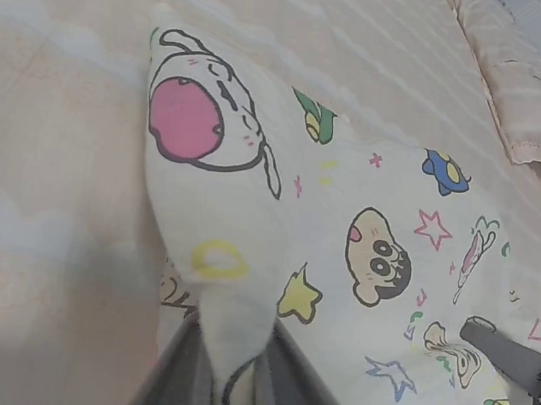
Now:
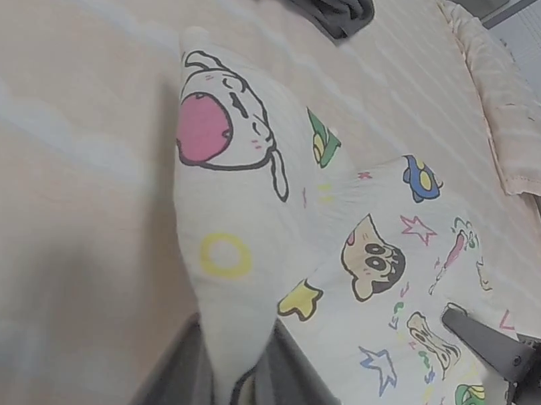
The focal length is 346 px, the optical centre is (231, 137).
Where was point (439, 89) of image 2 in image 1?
[418, 39]
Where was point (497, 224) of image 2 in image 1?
[502, 198]
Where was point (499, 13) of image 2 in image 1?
out of view
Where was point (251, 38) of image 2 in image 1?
out of view
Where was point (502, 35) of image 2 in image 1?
out of view
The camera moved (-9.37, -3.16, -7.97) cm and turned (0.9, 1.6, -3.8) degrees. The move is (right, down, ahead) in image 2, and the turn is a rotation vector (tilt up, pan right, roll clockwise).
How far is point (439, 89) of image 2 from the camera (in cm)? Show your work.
Match in image 1: (418, 39)
Lens distortion: too large to triangulate
Depth ≈ 52.5 cm
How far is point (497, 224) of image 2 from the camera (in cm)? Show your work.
Match in image 1: (502, 198)
Lens distortion: too large to triangulate
Depth ≈ 47.2 cm
